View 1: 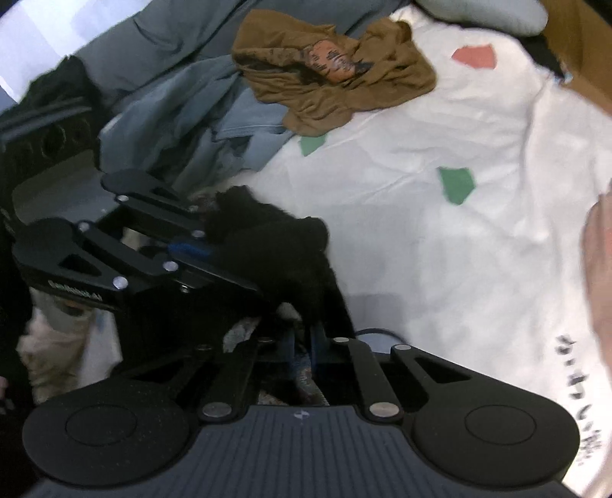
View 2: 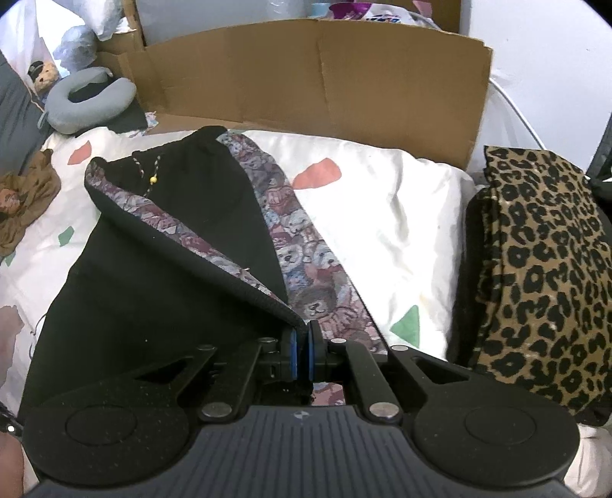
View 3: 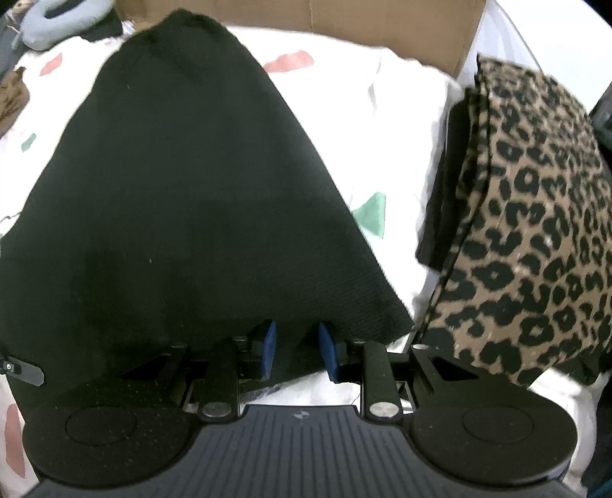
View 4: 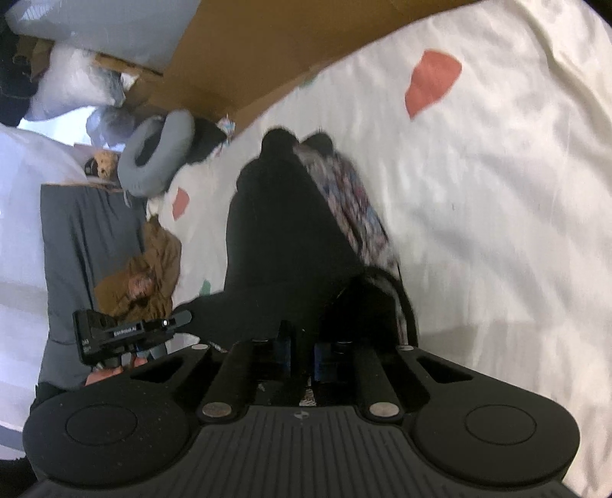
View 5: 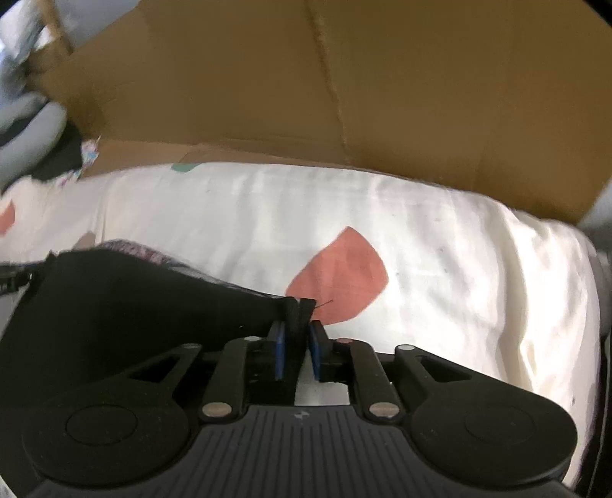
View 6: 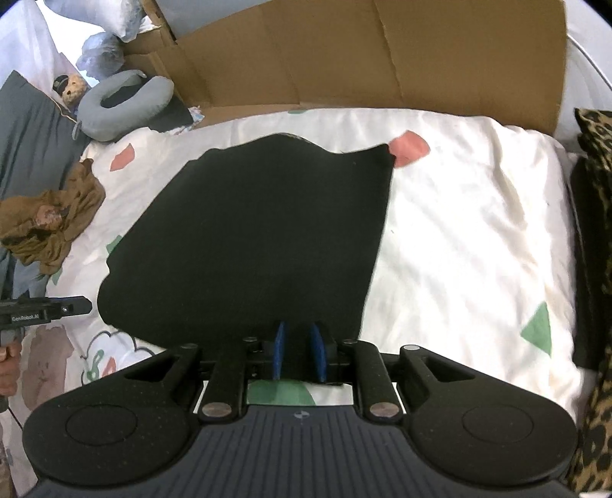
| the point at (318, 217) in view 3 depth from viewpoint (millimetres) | 189 |
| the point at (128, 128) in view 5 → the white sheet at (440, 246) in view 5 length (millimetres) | 513 |
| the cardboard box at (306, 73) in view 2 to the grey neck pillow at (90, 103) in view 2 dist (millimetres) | 573 |
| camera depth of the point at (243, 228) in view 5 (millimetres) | 223 |
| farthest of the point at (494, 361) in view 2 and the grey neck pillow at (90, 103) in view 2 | grey neck pillow at (90, 103) in view 2 |
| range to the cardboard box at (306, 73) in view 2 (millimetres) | 385 |
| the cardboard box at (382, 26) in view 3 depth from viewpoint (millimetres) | 282 |
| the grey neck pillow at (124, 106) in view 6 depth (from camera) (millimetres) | 525 |
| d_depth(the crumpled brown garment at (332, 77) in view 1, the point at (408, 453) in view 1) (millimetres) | 307 |
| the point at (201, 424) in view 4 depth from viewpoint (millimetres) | 51 |
